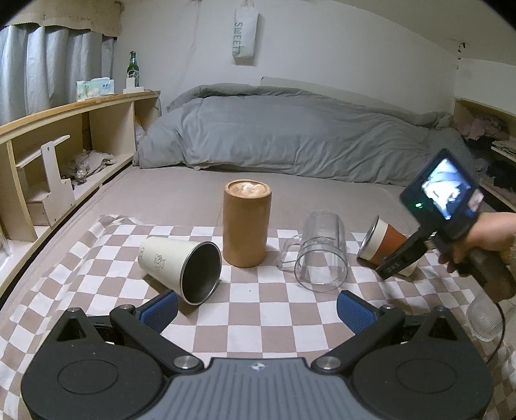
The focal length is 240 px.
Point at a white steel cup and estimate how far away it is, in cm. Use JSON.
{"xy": [180, 267], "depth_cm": 26.5}
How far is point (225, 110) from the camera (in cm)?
95.1
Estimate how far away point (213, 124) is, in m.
0.898
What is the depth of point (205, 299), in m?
0.314
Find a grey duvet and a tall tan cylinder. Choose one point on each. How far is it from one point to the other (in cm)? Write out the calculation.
Grey duvet: pixel (291, 138), depth ≈ 94.1 cm
Tall tan cylinder: pixel (246, 222), depth ≈ 33.8 cm
Difference across the image ≈ 41.5 cm
Depth difference = 94.1 − 33.8 = 60.3 cm
Distance = √(difference across the image² + depth difference²) = √(41.5² + 60.3²) = 73.2 cm
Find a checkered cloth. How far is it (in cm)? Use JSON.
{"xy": [258, 310], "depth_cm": 30.8}
